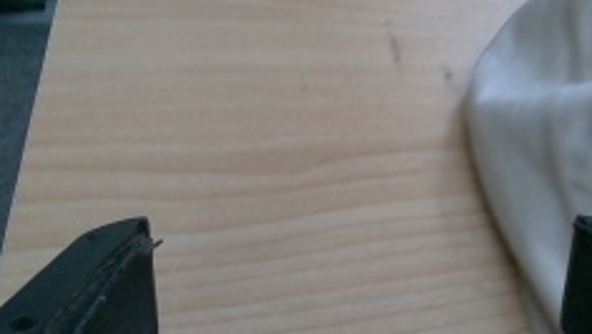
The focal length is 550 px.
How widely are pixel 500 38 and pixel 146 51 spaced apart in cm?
14.5

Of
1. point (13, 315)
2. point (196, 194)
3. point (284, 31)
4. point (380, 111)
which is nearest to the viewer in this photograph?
point (13, 315)

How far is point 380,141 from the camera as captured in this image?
0.691ft

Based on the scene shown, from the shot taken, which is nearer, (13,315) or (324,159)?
(13,315)

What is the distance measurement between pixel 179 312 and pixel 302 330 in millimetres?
37

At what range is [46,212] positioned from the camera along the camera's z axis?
0.181 metres

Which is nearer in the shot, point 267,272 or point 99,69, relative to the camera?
point 267,272

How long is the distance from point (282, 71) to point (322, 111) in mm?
28

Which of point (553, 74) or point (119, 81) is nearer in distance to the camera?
point (553, 74)

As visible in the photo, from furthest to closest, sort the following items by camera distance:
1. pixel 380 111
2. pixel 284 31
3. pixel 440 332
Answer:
pixel 284 31, pixel 380 111, pixel 440 332

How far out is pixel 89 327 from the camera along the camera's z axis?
0.235 ft

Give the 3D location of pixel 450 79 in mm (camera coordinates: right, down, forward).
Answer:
(67, -37, 237)

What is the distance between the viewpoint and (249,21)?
0.255 meters

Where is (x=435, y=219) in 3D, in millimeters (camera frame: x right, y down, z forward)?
(49, 19, 189)

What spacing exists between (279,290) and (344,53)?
0.392ft

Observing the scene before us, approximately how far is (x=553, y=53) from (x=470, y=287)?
91 mm

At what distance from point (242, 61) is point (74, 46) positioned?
0.071 meters

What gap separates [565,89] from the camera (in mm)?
170

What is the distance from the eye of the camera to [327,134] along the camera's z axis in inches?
8.33

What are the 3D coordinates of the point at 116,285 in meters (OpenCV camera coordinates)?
(-0.027, 0.018, 0.080)

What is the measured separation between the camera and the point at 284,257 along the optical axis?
17.5 centimetres

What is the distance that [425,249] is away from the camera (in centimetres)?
18.0

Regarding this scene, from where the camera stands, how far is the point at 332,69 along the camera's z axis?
0.778ft
